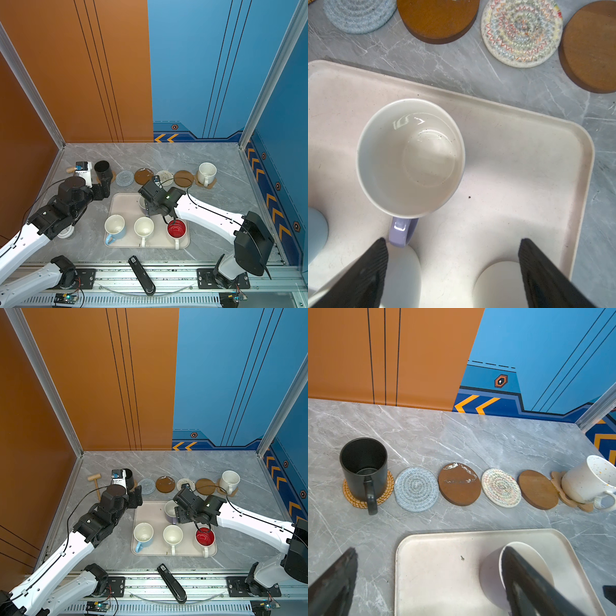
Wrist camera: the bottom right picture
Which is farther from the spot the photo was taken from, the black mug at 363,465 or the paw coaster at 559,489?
paw coaster
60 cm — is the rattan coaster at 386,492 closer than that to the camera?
Yes
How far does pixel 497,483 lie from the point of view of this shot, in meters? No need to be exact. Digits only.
0.48
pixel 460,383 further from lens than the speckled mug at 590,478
Yes
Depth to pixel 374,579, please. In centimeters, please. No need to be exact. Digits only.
27
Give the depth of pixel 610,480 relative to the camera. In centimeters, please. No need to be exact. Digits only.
52
